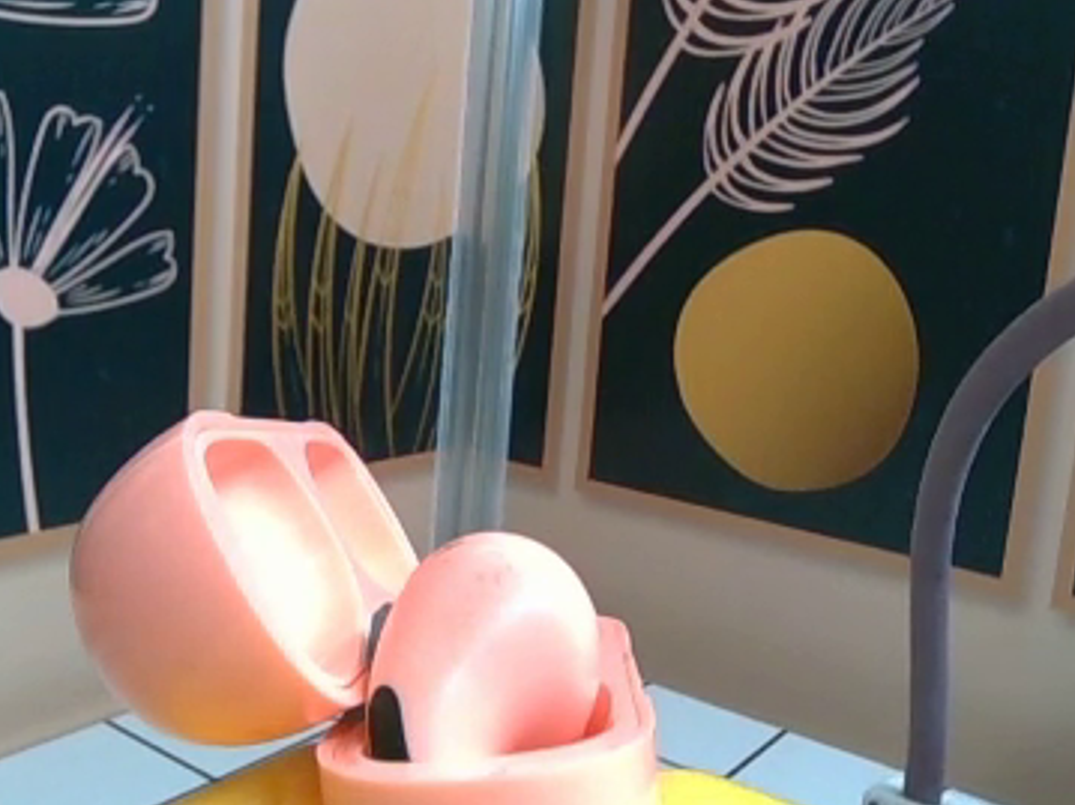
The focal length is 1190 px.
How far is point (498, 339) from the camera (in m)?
0.94
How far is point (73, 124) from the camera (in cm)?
65.2
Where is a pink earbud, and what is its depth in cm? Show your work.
Position in the image: (483, 668)
Edges: (372, 649), (597, 649)
Size in pixels = 597 − 372 = 225 px
True size ≈ 1.4 cm
Depth = focal length × true size / size in pixels = 1190 × 1.4 / 225 = 7.4 cm
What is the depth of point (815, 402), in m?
0.81
